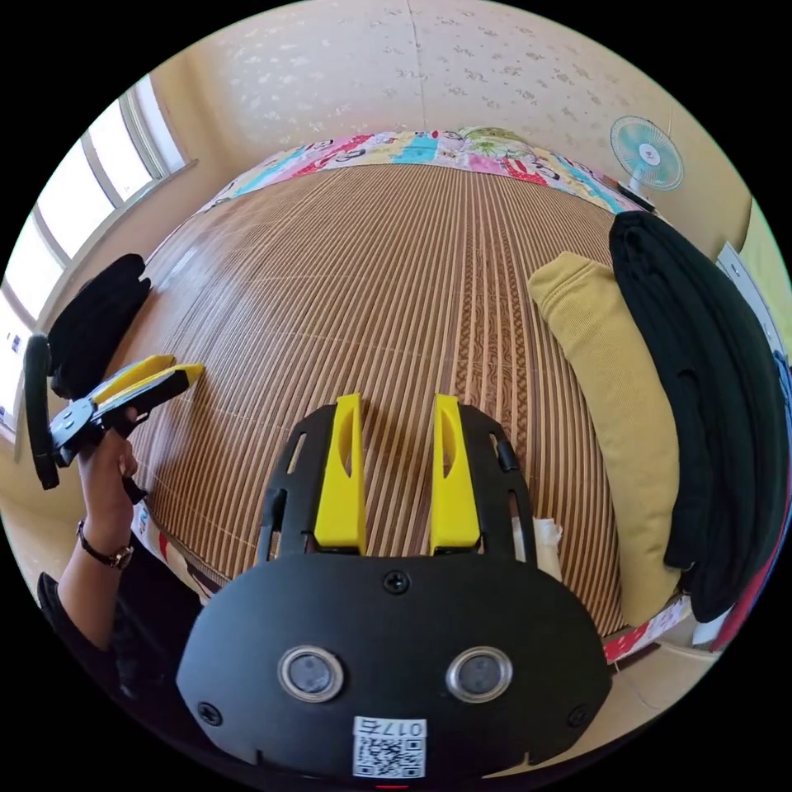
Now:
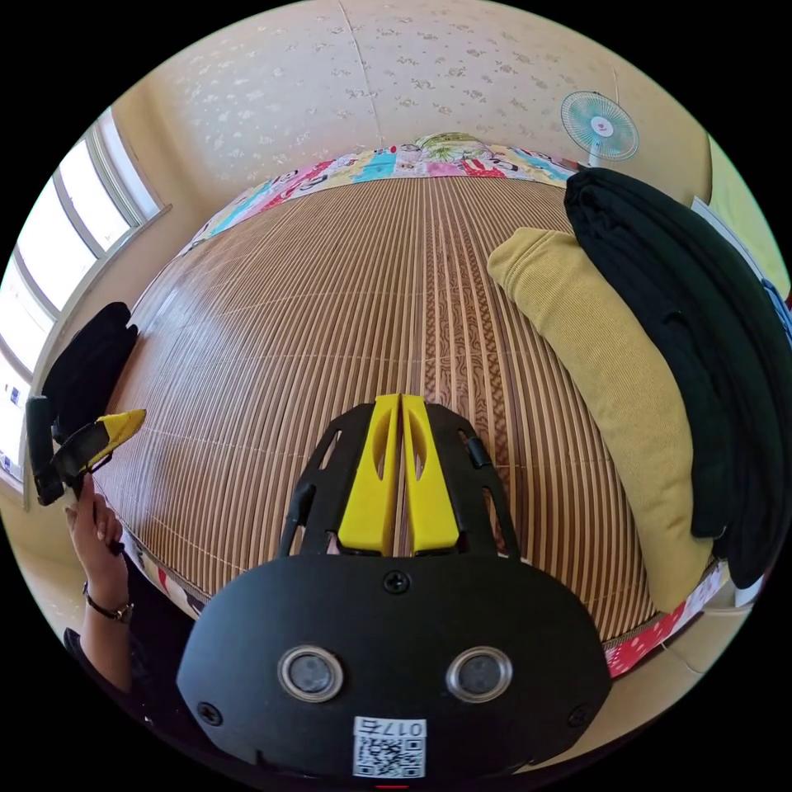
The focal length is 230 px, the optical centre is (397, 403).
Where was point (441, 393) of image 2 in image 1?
[471, 396]
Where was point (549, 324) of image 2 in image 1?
[577, 353]
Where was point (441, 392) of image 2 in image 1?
[471, 395]
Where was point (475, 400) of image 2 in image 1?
[502, 410]
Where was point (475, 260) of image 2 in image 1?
[513, 271]
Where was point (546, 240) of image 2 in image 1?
[588, 271]
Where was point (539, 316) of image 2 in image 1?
[570, 344]
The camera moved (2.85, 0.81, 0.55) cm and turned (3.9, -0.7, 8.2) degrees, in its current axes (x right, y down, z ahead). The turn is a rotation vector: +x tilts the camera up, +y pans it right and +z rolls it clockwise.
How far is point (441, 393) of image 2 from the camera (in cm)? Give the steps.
Match in image 1: (471, 396)
Lens distortion: small
Corrected for the turn = (471, 396) rotated by (-3.9, 0.7, -8.2) degrees = (473, 401)
Parallax in x = 473 − 441 = 32 px
Pixels from centre = 473 − 397 = 76 px
Depth = (focal length × move right − pixels from centre × move ahead) / parallax = (230 × 2.85 − 76 × 0.55) / 32 = (655.5 − 41.8) / 32 = 613.7 / 32 = 19.2 cm
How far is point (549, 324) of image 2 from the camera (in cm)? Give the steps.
Match in image 1: (577, 353)
Lens distortion: too large to triangulate
Depth ≈ 16.3 cm
